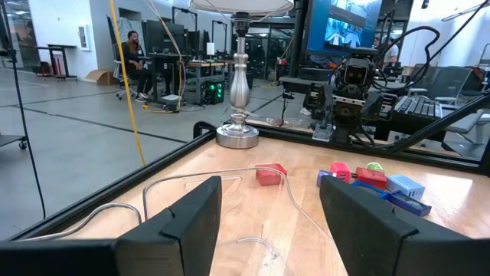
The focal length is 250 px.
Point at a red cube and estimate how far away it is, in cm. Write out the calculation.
Position in the image: (373, 177)
Opposite edges: (356, 172), (386, 182)
Apparent span = √((386 − 356)² + (182 − 172)²) = 32 px
Real span ≈ 5.9 cm
Distance = focal length × real span / apparent span = 250 × 5.9 / 32 = 46.1 cm
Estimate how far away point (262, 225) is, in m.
0.384
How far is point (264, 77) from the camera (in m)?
6.084
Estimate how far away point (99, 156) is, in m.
2.424
